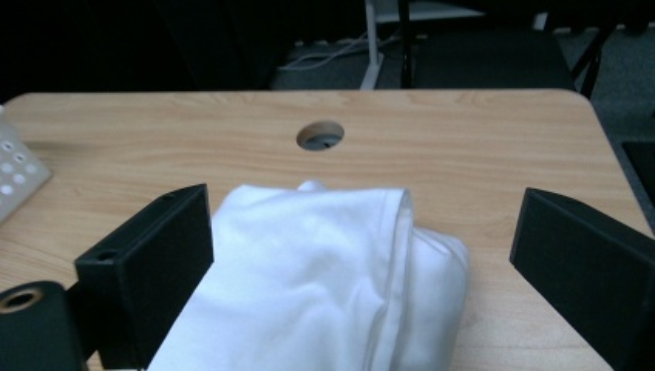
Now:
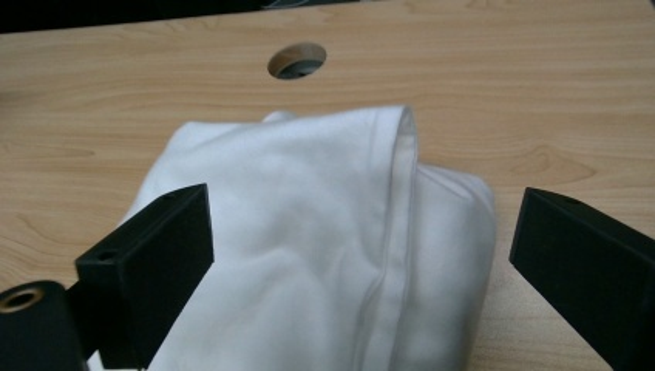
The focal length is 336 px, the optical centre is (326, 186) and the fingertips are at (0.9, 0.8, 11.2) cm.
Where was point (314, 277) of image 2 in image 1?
[336, 305]
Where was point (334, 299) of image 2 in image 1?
[351, 321]
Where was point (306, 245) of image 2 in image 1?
[332, 281]
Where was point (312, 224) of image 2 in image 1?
[337, 267]
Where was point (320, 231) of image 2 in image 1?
[343, 271]
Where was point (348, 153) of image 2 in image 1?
[364, 218]
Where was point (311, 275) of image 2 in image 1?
[334, 304]
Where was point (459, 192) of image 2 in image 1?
[442, 249]
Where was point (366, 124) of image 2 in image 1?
[379, 199]
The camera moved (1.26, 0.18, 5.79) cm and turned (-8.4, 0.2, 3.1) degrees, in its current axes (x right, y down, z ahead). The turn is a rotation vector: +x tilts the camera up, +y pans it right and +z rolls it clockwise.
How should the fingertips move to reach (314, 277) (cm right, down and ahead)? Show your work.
Match in image 1: (336, 305)
Lens distortion: small
With the camera's turn undone = (336, 305) rotated by (8.4, -0.2, -3.1) degrees = (339, 251)
Parallax in y = 251 − 277 = -26 px
Pixels from centre = 251 − 186 = 65 px
Depth = (focal length × move down − pixels from centre × move ahead) ÷ parallax = (336 × 0.18 − 65 × 5.79) ÷ (-26) = (60.48 − 376.35) ÷ (-26) = -315.87 ÷ (-26) = 12.1 cm
Right of the camera = (x − centre x) × depth ÷ focal length = (314 − 326) × 12.1 ÷ 336 = -0.4 cm
Down from the camera = (y − centre y) × depth ÷ focal length = (277 − 186) × 12.1 ÷ 336 = 3.3 cm
Offset = (right, down, depth) − fingertips = (-0.4, 3.3, 12.1) − (0.9, 0.8, 11.2) = (-1.3, 2.5, 0.9) cm
Between the fingers? no
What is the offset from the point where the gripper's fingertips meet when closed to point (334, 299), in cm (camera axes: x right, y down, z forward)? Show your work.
Match in image 1: (351, 321)
Lens distortion: small
With the camera's turn undone = (351, 321) rotated by (8.4, -0.2, -3.1) degrees = (354, 265)
Parallax in y = 265 − 299 = -34 px
Pixels from centre = 265 − 186 = 79 px
Depth = (focal length × move down − pixels from centre × move ahead) ÷ parallax = (336 × 0.18 − 79 × 5.79) ÷ (-34) = (60.48 − 457.41) ÷ (-34) = -396.93 ÷ (-34) = 11.7 cm
Right of the camera = (x − centre x) × depth ÷ focal length = (334 − 326) × 11.7 ÷ 336 = 0.3 cm
Down from the camera = (y − centre y) × depth ÷ focal length = (299 − 186) × 11.7 ÷ 336 = 3.9 cm
Offset = (right, down, depth) − fingertips = (0.3, 3.9, 11.7) − (0.9, 0.8, 11.2) = (-0.6, 3.1, 0.5) cm
Between the fingers? no
